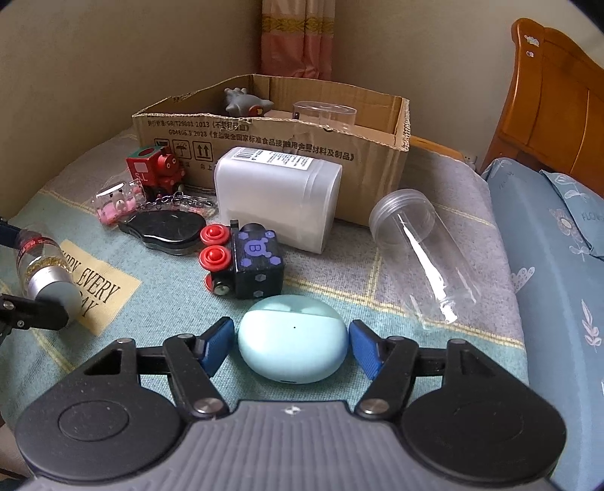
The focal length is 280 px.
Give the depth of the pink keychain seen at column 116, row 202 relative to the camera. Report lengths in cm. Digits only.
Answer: 21.5
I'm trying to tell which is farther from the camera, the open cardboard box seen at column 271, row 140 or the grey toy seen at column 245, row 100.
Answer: grey toy
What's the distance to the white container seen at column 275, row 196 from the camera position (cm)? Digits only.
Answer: 18.0
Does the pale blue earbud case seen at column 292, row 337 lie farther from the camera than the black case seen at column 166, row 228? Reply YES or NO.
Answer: NO
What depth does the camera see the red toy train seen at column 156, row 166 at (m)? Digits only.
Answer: 0.219
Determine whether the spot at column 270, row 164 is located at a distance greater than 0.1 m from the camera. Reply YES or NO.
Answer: YES
